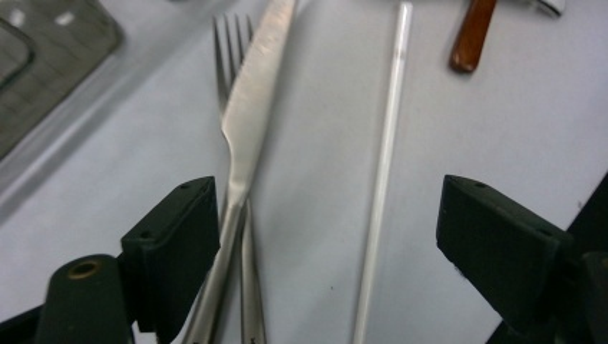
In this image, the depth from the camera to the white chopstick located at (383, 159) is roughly 7 inches.
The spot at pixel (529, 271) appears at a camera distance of 3 inches.
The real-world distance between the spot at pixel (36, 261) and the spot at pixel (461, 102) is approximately 9 inches.
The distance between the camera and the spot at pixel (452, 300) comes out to 6 inches.
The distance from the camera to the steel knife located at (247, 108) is 6 inches.
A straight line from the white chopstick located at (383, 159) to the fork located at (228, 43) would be 4 inches long.
